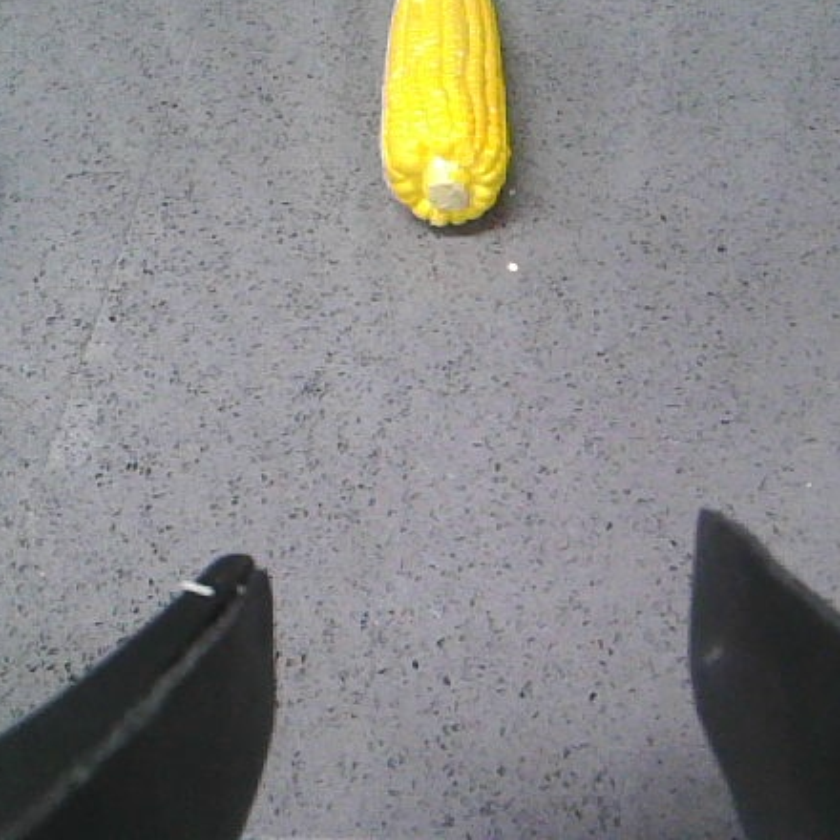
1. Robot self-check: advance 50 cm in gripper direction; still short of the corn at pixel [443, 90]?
no
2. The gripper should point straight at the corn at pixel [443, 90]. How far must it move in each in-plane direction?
left: 1.5 cm, then up: 4.1 cm
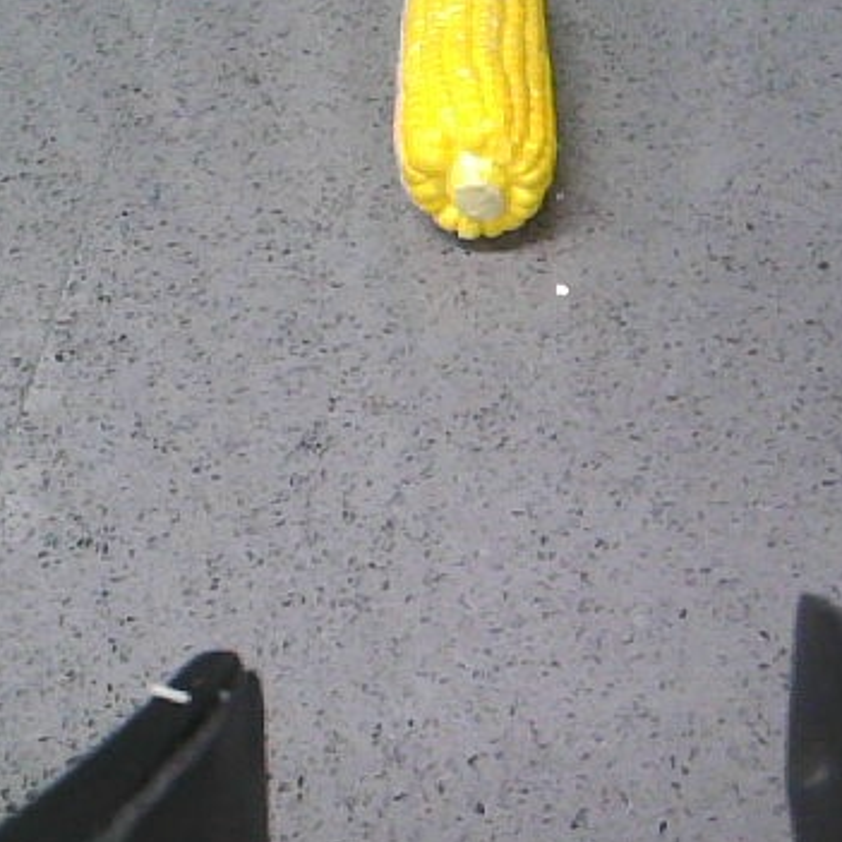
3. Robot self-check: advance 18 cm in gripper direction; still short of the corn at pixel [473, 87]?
yes
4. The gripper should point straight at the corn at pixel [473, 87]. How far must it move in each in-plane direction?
left: 1.6 cm, then up: 3.6 cm
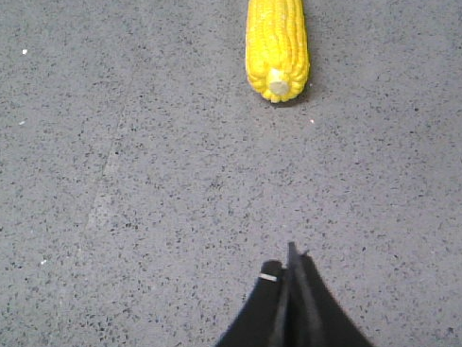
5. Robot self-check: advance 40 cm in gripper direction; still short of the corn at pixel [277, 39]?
no
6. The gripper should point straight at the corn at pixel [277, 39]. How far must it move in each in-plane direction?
left: 0.8 cm, then up: 3.8 cm
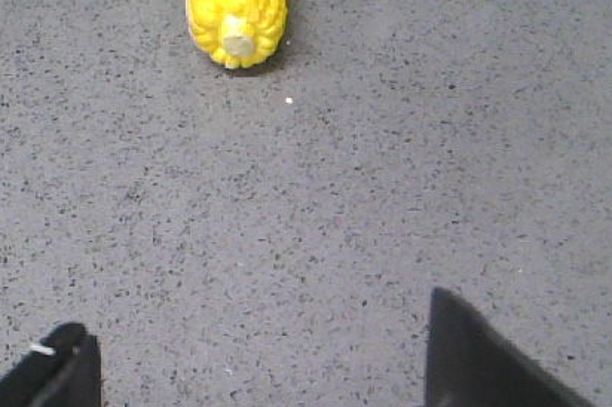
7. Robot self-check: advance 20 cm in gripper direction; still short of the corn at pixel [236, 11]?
yes
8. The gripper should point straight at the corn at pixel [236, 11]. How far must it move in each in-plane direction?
left: 1.3 cm, then up: 2.1 cm
